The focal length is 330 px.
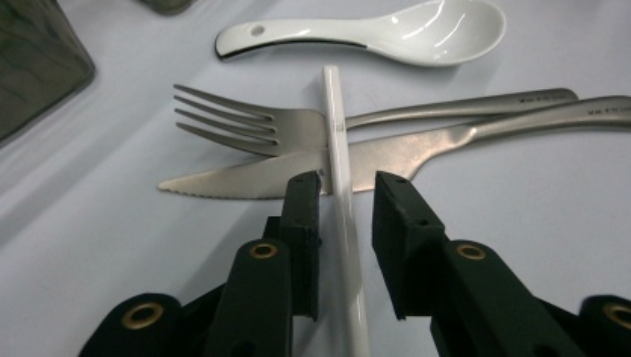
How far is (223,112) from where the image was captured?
0.427 feet

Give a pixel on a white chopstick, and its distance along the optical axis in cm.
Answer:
[341,185], 12.6 cm

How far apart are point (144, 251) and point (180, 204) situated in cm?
2.0

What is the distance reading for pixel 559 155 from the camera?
0.508 ft

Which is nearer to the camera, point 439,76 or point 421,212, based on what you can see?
point 421,212

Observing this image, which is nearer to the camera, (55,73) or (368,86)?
(55,73)

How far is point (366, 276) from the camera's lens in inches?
4.72

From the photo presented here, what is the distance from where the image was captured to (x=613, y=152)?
161 millimetres

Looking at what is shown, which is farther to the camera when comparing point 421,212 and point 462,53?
point 462,53

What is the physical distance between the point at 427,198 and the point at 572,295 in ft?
0.220

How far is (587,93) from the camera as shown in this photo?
0.175m

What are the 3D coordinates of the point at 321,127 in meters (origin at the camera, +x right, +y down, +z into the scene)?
(0.003, -0.022, 0.142)

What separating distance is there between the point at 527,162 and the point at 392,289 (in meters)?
0.110

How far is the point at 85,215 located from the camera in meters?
0.115

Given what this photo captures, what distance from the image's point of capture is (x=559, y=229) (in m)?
0.139

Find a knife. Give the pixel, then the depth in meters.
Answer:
(247, 179), 0.127 meters

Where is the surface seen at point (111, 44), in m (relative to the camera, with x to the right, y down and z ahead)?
(-0.092, -0.060, 0.147)

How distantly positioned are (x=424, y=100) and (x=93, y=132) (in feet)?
0.472

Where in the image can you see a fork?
(247, 126)

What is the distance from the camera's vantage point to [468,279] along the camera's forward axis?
0.199ft

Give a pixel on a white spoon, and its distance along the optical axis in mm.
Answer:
(391, 35), 157 mm
